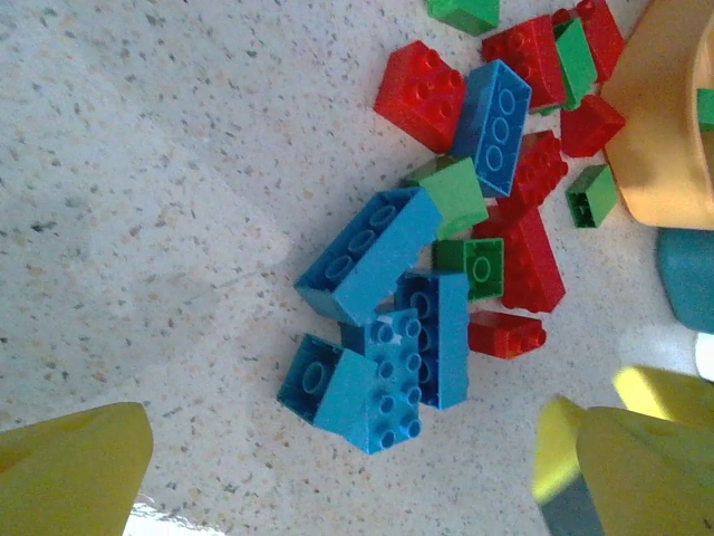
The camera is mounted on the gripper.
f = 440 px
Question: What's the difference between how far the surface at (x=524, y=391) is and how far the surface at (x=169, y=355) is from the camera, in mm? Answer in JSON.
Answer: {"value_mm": 137}

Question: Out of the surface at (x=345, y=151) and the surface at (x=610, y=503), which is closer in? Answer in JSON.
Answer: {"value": "surface at (x=610, y=503)"}

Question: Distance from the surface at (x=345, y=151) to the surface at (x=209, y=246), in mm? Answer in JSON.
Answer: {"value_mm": 75}

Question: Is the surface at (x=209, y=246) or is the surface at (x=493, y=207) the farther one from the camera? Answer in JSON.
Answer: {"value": "surface at (x=493, y=207)"}

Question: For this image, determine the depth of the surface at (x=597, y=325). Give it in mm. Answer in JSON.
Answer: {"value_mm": 351}

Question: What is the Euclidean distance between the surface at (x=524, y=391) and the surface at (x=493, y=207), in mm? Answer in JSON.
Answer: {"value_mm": 131}

